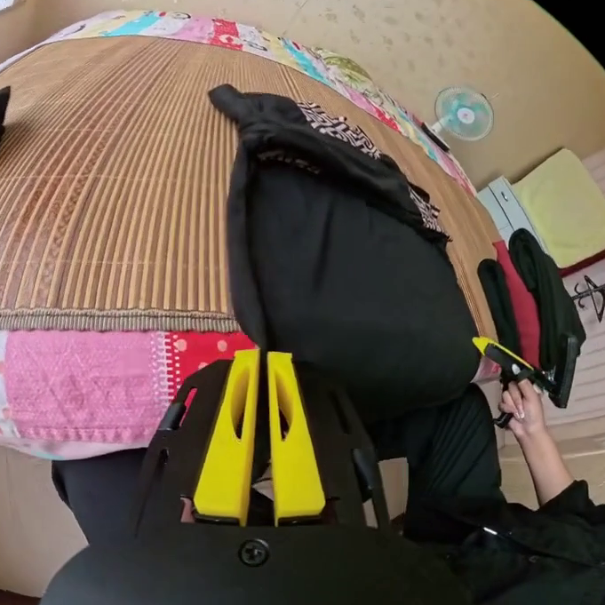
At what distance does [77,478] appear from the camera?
0.396 feet

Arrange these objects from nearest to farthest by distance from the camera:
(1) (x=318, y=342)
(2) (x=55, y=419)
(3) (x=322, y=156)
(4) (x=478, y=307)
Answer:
(2) (x=55, y=419) < (1) (x=318, y=342) < (3) (x=322, y=156) < (4) (x=478, y=307)

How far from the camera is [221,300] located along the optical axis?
0.18 meters

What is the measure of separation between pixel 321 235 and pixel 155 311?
0.18 metres

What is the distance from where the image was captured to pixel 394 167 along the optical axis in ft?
1.67

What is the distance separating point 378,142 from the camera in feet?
1.97

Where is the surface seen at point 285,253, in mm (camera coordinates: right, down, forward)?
(-15, -45, 229)

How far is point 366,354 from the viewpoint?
23.5 centimetres

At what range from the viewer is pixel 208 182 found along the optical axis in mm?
231

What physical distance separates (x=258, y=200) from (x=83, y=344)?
200 mm

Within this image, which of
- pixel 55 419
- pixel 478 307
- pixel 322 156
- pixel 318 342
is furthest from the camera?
pixel 478 307

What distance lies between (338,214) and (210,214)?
152 millimetres

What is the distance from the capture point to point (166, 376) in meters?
0.14

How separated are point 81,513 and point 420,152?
129.2 cm

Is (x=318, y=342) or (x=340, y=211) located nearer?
(x=318, y=342)

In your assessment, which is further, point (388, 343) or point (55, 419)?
point (388, 343)

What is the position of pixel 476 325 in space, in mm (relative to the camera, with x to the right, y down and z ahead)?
(364, 30, 462)

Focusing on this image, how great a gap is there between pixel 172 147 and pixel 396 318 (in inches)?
12.17

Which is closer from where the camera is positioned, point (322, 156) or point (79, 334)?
point (79, 334)

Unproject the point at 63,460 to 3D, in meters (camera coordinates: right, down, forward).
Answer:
(-0.212, 0.129, 0.124)

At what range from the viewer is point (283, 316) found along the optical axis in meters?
0.20

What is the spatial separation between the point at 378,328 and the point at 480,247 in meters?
0.74

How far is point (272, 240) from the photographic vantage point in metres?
0.23
